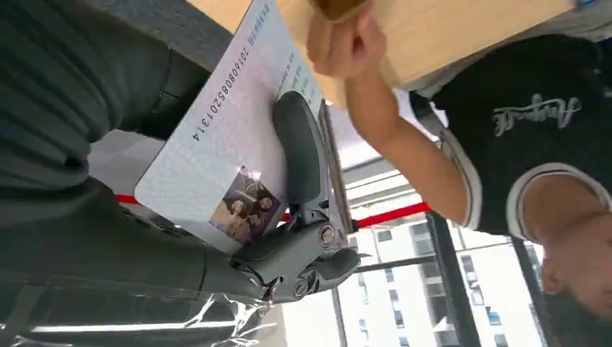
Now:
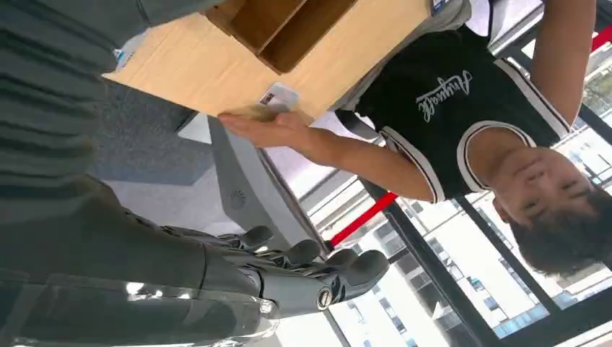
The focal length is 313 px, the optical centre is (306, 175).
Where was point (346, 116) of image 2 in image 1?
[418, 102]
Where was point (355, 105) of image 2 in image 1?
[433, 94]
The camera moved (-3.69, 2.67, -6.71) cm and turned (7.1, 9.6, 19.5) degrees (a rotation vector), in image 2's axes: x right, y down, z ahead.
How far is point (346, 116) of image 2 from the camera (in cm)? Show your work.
Match in image 1: (418, 102)
Lens distortion: small
With the camera's turn undone = (418, 102) rotated by (-7.1, -9.6, -19.5) degrees = (338, 121)
Disparity in x = 338 - 346 = -8 px, too small to triangulate
Estimated depth ≈ 104.4 cm
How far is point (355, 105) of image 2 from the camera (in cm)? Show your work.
Match in image 1: (433, 94)
Lens distortion: small
With the camera's turn undone = (433, 94) rotated by (-7.1, -9.6, -19.5) degrees = (348, 110)
Disparity in x = 348 - 355 = -7 px, too small to triangulate
Estimated depth ≈ 102.3 cm
